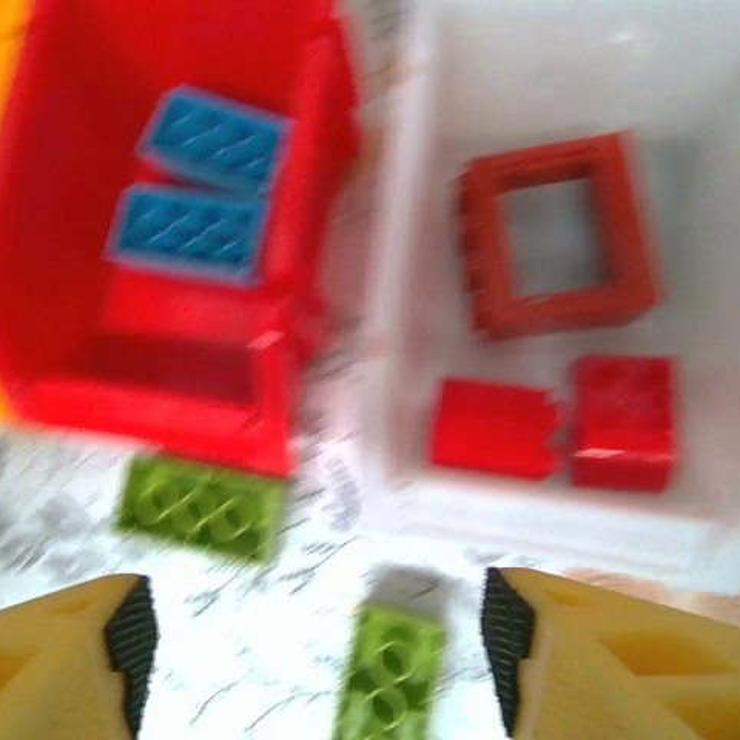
Operator: Hauling the glossy red plastic brick seen at (494, 427) over to the small red studded plastic brick seen at (623, 446), which side of the glossy red plastic brick seen at (494, 427) is the trailing side, right or left?
Robot: Left
Operator: If the wrist camera were remounted upside down, on which side of the gripper would the small red studded plastic brick seen at (623, 446) show up in its photos, left or right?
Robot: Left
